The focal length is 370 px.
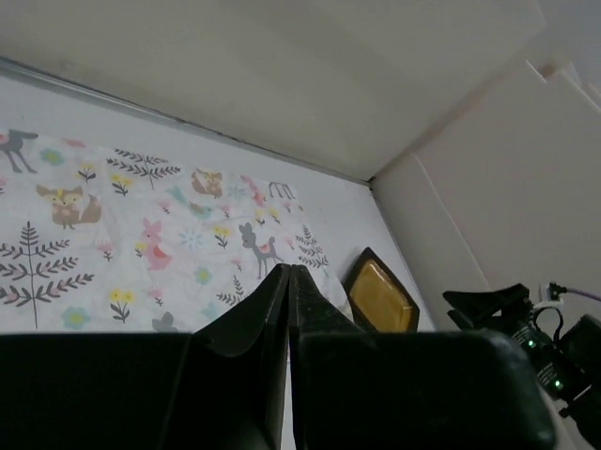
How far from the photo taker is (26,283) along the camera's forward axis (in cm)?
36.5

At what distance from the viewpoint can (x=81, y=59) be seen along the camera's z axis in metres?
0.526

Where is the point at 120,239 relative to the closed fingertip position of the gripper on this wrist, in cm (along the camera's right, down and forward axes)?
(-22.3, -0.5, 30.8)

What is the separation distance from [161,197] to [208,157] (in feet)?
0.503

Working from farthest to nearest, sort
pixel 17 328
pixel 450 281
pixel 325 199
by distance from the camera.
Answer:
pixel 450 281 > pixel 325 199 > pixel 17 328

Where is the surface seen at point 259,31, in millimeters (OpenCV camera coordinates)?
(-69, -317, 581)

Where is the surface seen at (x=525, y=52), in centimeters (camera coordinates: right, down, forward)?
(51.9, -41.7, 84.8)

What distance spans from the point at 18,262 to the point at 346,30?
0.588m

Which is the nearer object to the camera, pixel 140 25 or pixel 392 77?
pixel 140 25

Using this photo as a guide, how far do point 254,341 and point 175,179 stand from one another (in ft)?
1.790

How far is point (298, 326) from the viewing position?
0.082m

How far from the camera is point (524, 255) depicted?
81.3cm

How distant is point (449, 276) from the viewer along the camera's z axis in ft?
3.030

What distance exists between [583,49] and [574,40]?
6.2cm

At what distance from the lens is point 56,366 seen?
0.032 m

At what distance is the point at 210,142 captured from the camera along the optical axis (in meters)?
0.687

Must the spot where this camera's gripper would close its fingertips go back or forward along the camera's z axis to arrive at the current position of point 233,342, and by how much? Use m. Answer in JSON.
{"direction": "back", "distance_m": 0.078}

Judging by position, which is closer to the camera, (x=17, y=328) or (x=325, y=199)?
(x=17, y=328)

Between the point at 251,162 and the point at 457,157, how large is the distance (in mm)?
544

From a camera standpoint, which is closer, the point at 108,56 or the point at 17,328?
the point at 17,328

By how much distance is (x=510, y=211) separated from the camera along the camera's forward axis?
0.842 meters

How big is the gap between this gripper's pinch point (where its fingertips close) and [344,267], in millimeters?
620

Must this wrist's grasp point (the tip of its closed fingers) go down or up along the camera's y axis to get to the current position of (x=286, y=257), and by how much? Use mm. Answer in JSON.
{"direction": "down", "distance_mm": 32}

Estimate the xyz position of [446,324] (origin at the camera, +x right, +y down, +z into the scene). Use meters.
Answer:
(0.359, 0.236, 0.914)

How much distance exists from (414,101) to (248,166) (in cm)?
43.3

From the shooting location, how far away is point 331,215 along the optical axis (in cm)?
83.6

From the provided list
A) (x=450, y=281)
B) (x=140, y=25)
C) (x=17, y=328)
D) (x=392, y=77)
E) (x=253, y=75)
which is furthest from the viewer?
(x=450, y=281)
